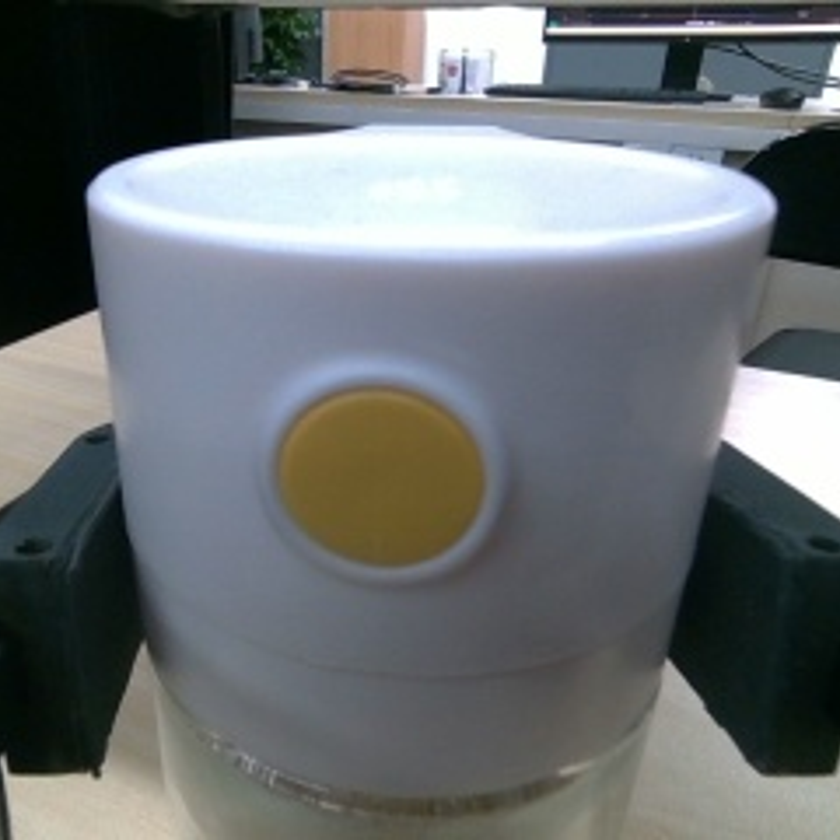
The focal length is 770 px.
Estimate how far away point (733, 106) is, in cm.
139.3
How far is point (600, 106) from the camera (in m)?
1.411
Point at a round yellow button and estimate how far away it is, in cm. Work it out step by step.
Position in the image: (379, 470)
Edge pixels: (278, 477), (484, 477)
Size in the image = 484 − 278 = 206 px
Actual size ≈ 1.6 cm
Depth = focal length × actual size / size in the image = 770 × 1.6 / 206 = 6.0 cm
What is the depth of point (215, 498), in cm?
6.5
